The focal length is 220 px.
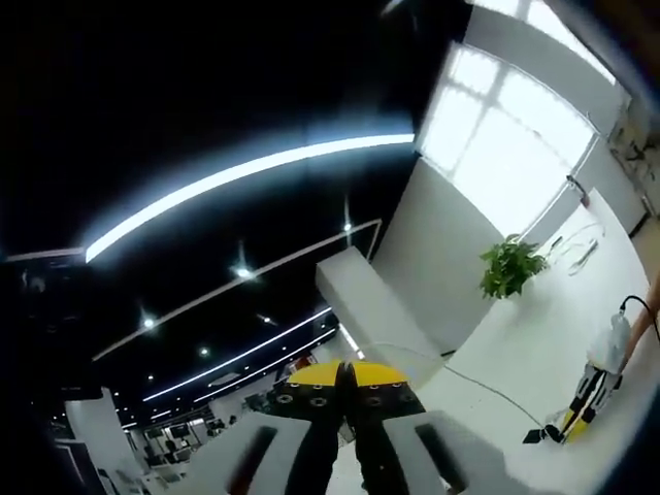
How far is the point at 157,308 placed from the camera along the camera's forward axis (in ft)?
7.193

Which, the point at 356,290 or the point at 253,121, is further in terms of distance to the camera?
the point at 356,290

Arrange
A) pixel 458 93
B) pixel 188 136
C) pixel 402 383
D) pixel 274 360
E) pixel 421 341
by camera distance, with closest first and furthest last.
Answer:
pixel 402 383, pixel 188 136, pixel 458 93, pixel 421 341, pixel 274 360

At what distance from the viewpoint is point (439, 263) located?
117.18 inches

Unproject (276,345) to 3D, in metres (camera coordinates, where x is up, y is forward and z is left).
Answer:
(-2.053, 4.942, 1.600)

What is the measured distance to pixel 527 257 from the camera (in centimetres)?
70.7

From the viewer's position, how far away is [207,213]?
1894 mm

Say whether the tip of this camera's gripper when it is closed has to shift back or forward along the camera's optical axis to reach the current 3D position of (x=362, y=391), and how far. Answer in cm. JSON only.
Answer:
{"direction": "back", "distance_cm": 4.6}

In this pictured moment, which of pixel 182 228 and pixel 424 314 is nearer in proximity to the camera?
pixel 182 228

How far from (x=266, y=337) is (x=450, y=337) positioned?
149.78 inches

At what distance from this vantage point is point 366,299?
9.870 ft

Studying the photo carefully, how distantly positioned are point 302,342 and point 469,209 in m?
4.568

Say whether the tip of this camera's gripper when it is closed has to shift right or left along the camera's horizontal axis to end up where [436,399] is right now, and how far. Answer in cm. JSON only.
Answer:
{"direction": "right", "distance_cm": 39.3}

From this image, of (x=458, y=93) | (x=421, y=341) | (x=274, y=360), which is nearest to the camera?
(x=458, y=93)

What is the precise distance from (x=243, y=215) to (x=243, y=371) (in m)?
4.378

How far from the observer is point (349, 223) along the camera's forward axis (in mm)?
3227

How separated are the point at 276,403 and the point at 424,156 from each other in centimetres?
305.9

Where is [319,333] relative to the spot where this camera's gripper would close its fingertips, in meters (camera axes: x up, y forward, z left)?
(-1.692, 5.025, 0.555)

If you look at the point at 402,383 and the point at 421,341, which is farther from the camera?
the point at 421,341

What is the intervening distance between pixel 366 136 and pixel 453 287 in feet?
7.697

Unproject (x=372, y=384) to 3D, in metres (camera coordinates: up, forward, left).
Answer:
(-0.052, 0.083, -0.013)

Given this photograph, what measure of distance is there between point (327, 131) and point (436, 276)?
8.273 feet

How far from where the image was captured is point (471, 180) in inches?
82.50

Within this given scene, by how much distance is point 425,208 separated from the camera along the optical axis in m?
2.840

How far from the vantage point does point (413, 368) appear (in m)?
2.523

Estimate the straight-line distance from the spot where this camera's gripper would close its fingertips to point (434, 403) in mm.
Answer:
844

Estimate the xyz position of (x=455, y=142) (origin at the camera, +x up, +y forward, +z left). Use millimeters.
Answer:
(1407, 2034, -1332)
